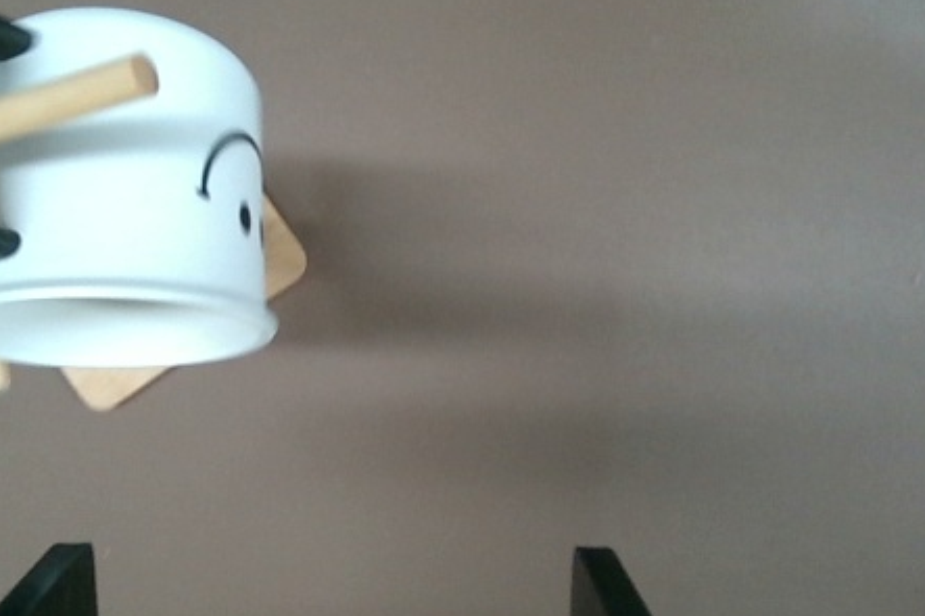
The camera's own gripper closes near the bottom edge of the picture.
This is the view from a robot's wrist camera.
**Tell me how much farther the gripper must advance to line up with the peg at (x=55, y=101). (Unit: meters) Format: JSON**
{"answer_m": 0.017}

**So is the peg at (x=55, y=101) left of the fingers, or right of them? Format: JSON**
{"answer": "left"}

